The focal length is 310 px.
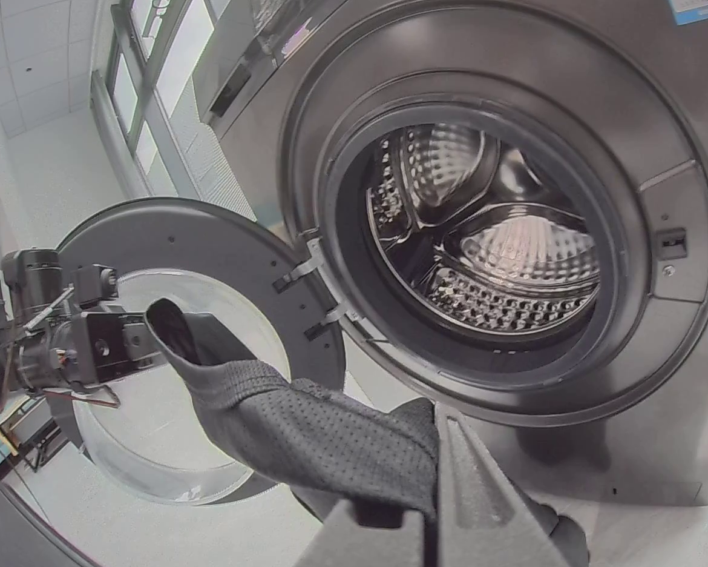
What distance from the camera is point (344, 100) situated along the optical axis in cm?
25.9

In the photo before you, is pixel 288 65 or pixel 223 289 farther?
pixel 223 289

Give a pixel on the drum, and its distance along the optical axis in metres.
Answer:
(480, 236), 0.572 metres

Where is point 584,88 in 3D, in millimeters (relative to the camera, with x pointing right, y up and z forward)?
(133, 115, 131)

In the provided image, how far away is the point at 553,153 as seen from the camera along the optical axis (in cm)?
16.5

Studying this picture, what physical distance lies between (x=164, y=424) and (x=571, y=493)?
2.034 feet

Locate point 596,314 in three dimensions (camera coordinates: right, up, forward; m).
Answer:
(0.194, -0.031, 0.208)

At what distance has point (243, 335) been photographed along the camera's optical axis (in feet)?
1.276

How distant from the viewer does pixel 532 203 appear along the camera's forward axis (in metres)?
0.455

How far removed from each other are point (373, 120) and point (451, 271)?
17.65 inches

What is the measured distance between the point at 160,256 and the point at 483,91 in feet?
1.259

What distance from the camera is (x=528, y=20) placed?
0.415 ft

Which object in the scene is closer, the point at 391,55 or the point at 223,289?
the point at 391,55

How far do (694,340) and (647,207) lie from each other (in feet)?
0.402

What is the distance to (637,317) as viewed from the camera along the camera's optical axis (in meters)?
0.185

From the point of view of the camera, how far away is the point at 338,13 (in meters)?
0.199

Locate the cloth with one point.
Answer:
(312,431)

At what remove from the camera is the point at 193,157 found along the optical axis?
2.276 metres

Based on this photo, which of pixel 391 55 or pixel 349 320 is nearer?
pixel 391 55
